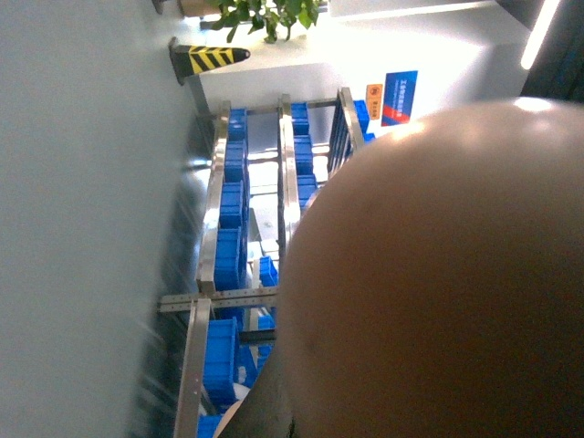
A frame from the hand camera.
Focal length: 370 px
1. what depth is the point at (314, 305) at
7.4 centimeters
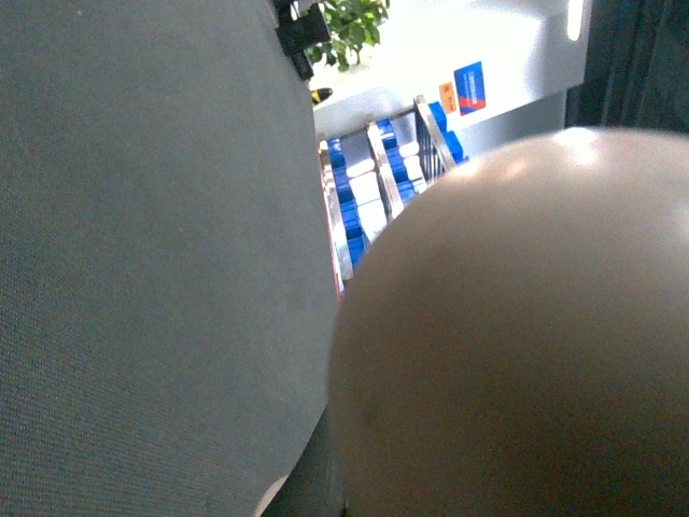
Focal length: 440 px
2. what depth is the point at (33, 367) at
20.9 centimeters
